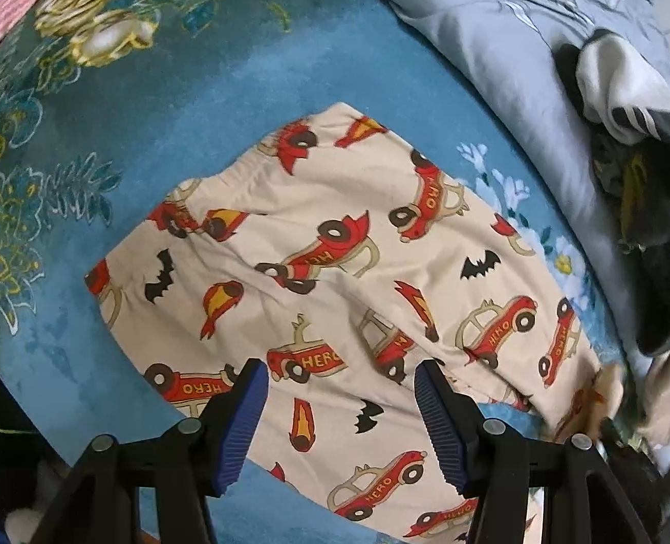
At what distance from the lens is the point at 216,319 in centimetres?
20.3

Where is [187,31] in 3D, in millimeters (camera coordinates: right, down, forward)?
(-145, -234, 216)

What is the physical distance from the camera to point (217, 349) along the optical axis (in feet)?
0.663

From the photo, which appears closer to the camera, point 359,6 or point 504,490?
point 504,490

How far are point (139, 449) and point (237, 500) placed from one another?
0.600 feet

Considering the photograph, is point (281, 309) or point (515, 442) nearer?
point (515, 442)

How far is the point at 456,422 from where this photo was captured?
7.3cm

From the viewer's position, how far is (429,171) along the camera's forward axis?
238 millimetres

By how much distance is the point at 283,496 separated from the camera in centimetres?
19.9

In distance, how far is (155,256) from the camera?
19.9 cm

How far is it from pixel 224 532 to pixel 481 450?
244mm

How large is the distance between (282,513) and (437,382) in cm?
20.7

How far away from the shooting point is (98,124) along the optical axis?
20.4 centimetres

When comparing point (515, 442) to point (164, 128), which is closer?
point (515, 442)

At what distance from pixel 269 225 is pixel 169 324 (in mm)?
101

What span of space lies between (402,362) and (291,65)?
26.1 centimetres

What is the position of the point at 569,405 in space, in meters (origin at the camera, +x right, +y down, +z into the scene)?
(0.266, 0.151, 0.261)

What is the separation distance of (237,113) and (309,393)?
223mm

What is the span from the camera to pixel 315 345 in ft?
0.694

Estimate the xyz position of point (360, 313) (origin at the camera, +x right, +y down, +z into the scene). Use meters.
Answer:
(0.017, 0.029, 0.217)

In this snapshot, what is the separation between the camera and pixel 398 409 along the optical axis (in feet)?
0.722
